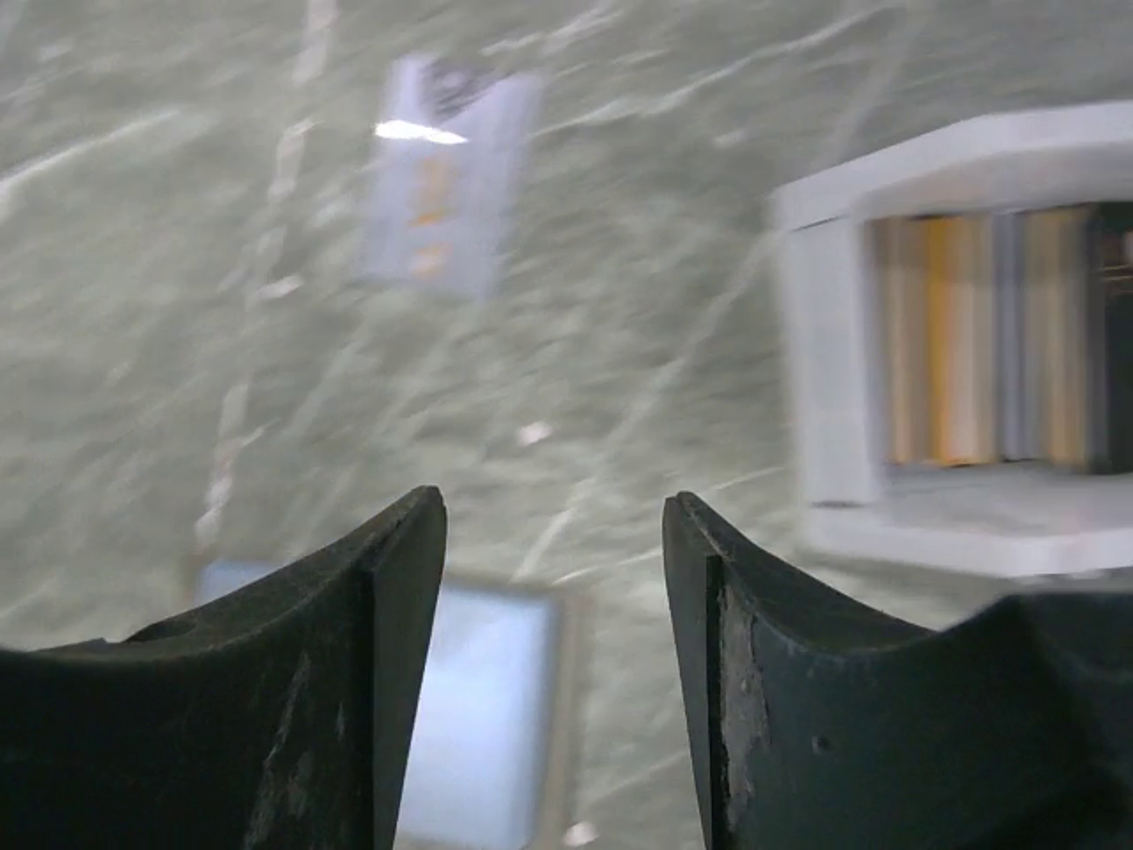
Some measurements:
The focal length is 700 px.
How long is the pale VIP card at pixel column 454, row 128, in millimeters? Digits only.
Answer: 84
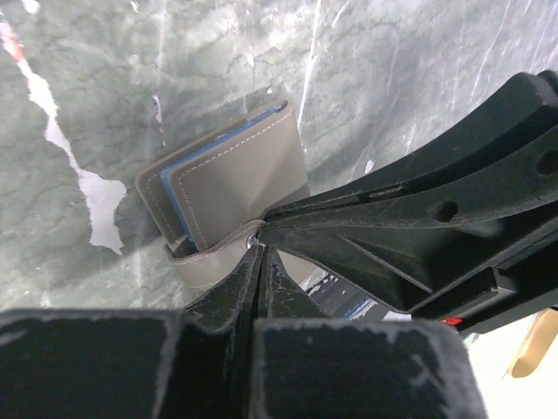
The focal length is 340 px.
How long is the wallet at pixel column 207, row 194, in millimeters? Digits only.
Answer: 78
